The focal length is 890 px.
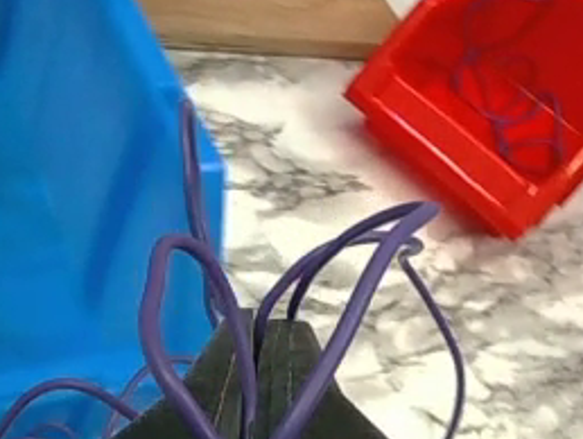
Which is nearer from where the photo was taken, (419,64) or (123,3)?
(123,3)

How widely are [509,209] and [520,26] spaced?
179mm

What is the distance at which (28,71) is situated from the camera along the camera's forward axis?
378 mm

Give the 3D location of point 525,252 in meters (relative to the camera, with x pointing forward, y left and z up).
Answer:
(0.476, -0.126, -0.018)

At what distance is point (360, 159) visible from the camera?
1.562 ft

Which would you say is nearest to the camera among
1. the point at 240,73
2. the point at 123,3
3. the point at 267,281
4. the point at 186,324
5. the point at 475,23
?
the point at 186,324

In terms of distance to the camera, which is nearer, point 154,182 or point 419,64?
point 154,182

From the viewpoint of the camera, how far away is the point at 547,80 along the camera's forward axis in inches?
22.44

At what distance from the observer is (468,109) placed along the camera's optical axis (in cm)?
54.1

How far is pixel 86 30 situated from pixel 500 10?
0.31 meters

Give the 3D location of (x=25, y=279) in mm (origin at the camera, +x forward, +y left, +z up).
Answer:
(345, 103, -23)

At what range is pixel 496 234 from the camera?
0.47 meters

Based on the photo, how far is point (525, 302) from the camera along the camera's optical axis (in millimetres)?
448

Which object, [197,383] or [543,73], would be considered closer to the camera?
[197,383]

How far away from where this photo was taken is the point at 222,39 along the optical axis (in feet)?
1.60

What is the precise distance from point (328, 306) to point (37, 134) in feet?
0.48

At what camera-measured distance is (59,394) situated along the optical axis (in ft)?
0.89

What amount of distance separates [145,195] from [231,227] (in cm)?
12.0

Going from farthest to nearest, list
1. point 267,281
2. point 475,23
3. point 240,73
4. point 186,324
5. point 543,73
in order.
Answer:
point 543,73 > point 475,23 > point 240,73 > point 267,281 > point 186,324

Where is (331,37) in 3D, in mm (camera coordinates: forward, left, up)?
(523, -24, 107)

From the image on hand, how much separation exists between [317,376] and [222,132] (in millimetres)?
355

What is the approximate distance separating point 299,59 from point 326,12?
42 millimetres

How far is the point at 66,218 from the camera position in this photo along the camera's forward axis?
0.36m
